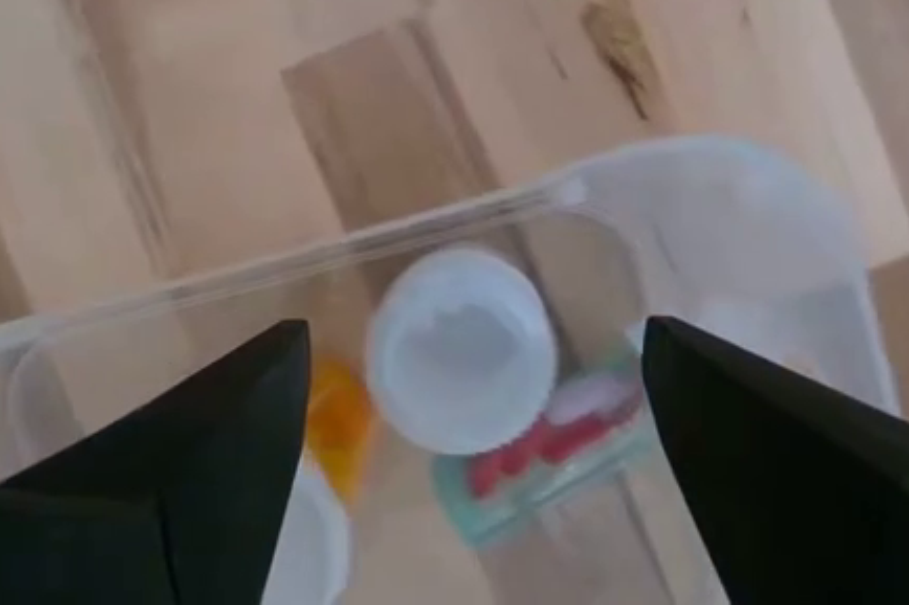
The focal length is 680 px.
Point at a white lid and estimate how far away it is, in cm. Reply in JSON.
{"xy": [461, 344], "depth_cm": 10.9}
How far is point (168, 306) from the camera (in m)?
0.179
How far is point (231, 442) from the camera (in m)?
0.072
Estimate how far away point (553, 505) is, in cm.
17.5
